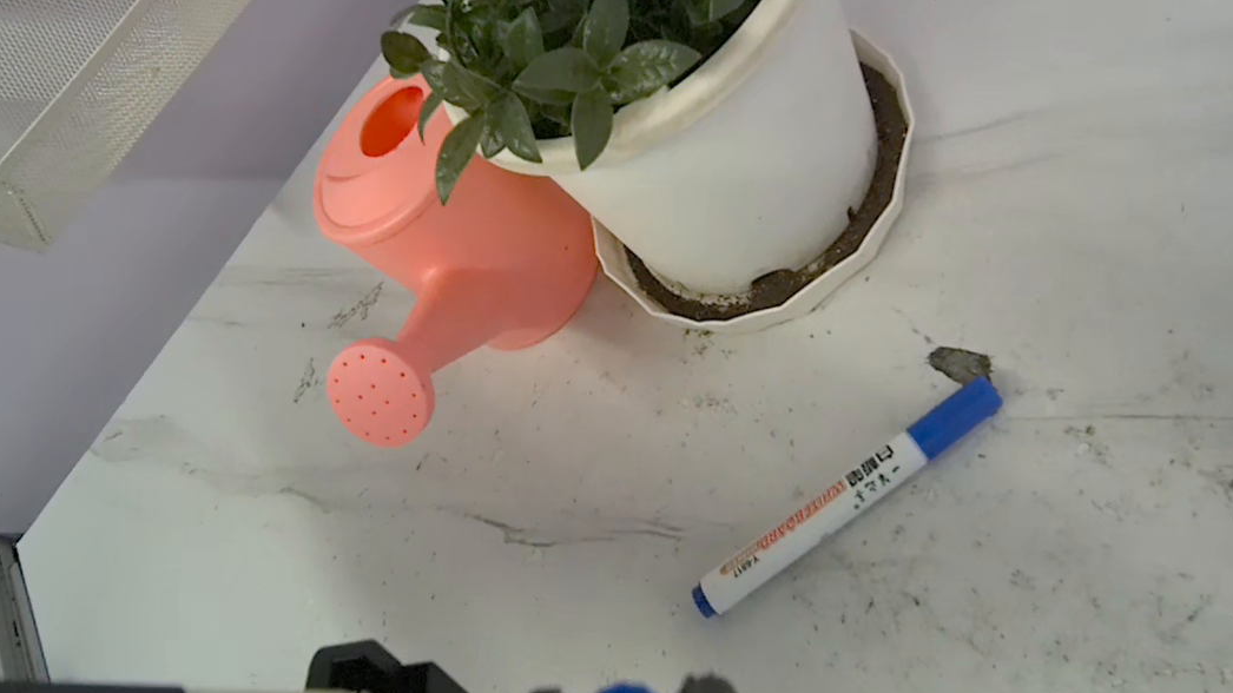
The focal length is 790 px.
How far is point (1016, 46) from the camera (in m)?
0.362
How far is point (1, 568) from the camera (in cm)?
59.4
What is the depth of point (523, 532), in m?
0.380
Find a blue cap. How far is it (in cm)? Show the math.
Position in the image: (976, 401)
Opposite edges: (917, 446), (995, 388)
Apparent size = √((995 − 917)² + (446 − 388)²) = 97 px
Real size ≈ 3.5 cm
Distance = focal length × real size / apparent size = 790 × 3.5 / 97 = 28.5 cm
